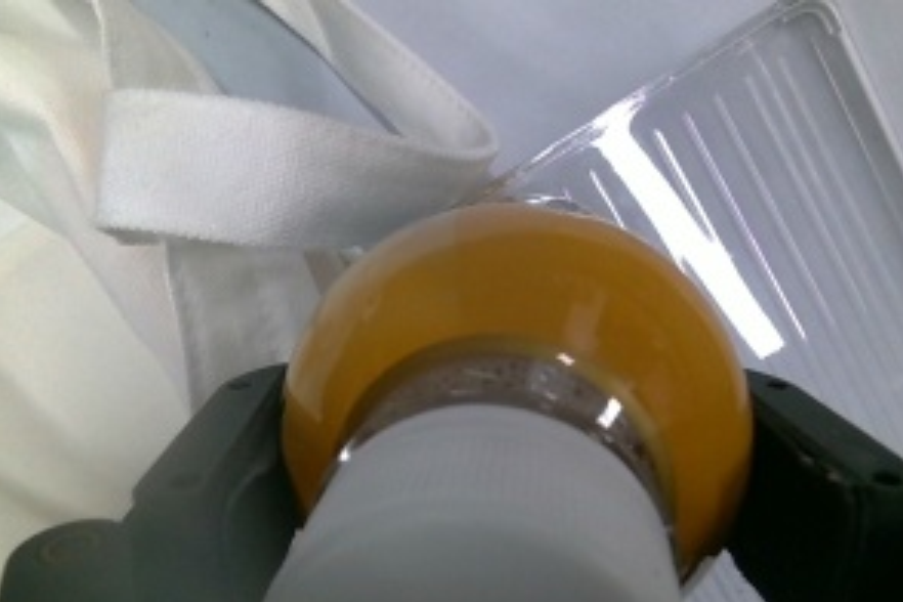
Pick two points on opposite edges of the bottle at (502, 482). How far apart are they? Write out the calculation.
Physical span ≈ 5.6 cm
Opposite edges: (286, 457), (732, 509)
Span in pixels = √((732 − 286)² + (509 − 457)²) = 449 px
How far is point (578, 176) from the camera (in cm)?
21.3
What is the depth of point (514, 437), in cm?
6.3
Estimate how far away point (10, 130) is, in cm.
16.6
